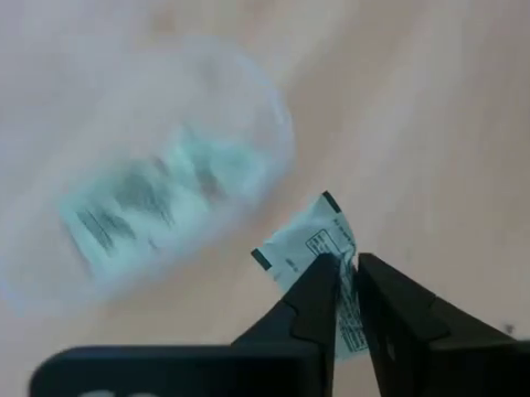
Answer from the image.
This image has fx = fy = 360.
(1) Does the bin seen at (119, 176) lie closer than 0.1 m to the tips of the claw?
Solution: no
